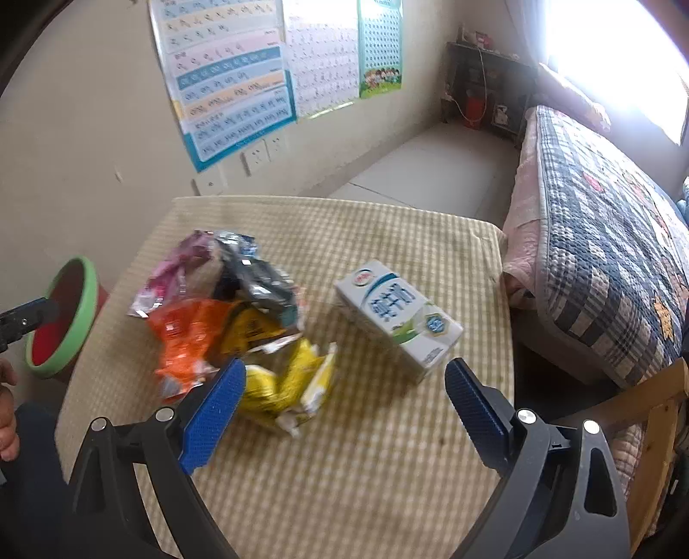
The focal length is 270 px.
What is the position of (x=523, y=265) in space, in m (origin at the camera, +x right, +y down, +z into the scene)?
(0.204, -0.028, 0.251)

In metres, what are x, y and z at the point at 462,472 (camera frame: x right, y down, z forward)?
(0.098, 0.152, 0.165)

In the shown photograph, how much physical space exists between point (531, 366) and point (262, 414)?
42.6 cm

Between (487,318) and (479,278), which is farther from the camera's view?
(479,278)

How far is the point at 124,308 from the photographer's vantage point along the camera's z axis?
0.28 meters

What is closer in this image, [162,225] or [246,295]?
[246,295]

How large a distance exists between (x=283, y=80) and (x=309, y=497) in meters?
0.95

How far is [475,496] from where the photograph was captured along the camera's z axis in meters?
0.15

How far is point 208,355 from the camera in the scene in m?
0.20

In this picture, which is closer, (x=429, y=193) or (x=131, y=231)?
(x=131, y=231)

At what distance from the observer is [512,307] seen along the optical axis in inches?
10.93

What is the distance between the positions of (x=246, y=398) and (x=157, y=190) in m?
0.62

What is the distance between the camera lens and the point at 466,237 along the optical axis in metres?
0.31

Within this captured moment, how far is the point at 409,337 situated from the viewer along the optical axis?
201 mm

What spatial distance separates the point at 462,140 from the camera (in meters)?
1.51

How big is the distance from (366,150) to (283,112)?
0.59 metres

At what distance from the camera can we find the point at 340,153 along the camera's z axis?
1.05 m

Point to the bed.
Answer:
[602,223]
